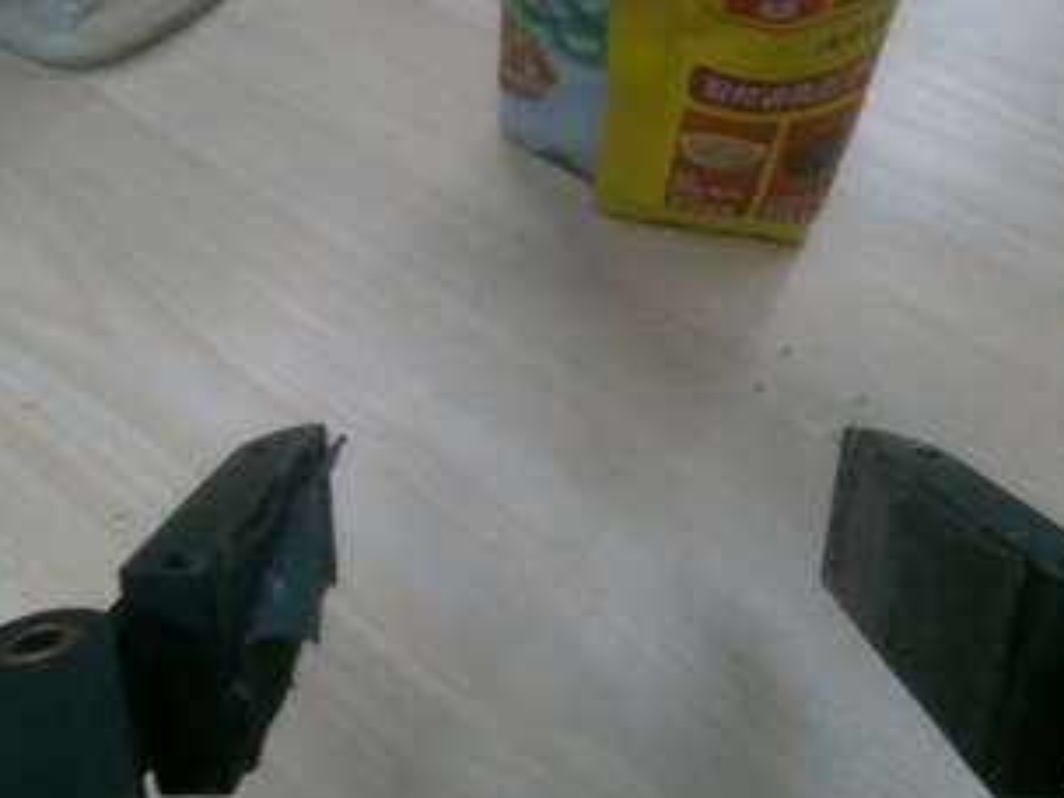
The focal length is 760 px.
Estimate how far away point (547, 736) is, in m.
0.118
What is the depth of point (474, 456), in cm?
14.2
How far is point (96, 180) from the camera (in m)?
0.180
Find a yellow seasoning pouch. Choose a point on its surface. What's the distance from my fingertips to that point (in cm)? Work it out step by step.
Where the fingertips would meet: at (570, 464), depth ≈ 11.2 cm
Yellow seasoning pouch: at (715, 106), depth ≈ 13.0 cm
Ahead = object depth − fingertip depth = 13.0 − 11.2 = 1.8 cm
Right of the fingertips ≈ 2.6 cm
Down from the fingertips ≈ -6.0 cm
Straight-line distance = √(ahead² + right² + down²) = √(1.8² + 2.6² + (-6.0)²) = 6.8 cm
